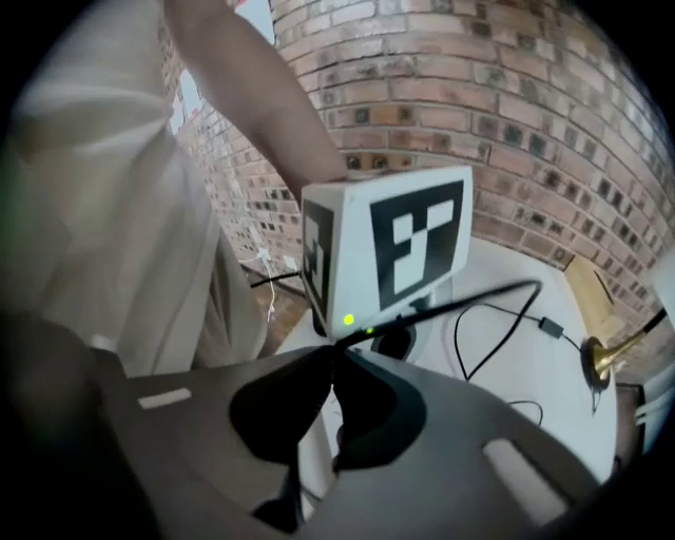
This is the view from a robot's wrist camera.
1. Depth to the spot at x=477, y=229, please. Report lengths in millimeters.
~353mm
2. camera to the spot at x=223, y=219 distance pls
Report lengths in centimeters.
~103.1cm
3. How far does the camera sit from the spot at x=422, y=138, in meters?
~0.286m
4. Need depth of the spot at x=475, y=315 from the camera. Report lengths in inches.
~8.6in
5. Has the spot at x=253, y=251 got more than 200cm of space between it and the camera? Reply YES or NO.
NO
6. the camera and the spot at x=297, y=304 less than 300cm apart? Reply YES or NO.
YES
